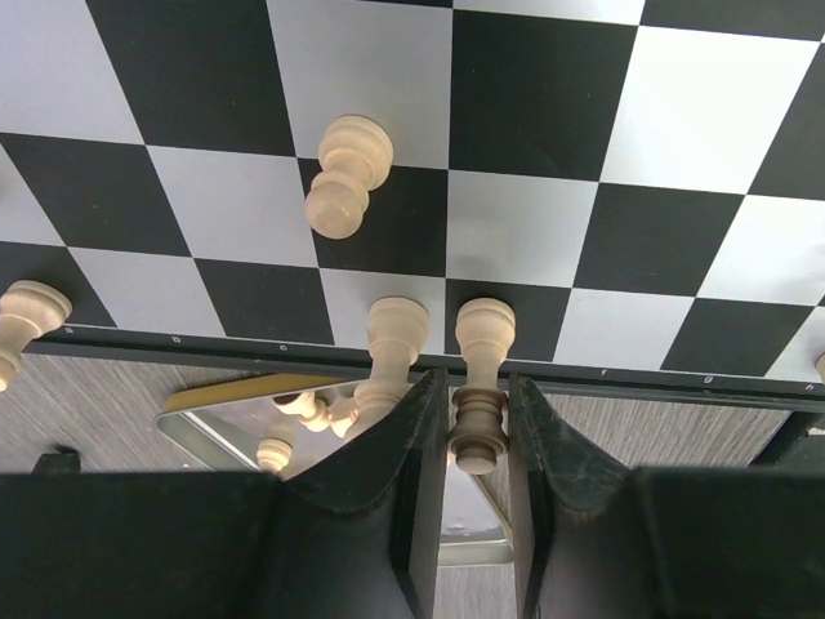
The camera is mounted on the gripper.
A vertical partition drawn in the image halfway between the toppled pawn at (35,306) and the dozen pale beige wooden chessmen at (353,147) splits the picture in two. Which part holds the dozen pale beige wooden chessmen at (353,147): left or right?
Right
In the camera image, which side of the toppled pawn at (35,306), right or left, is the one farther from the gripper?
Left
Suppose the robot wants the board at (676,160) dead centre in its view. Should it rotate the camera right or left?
Right
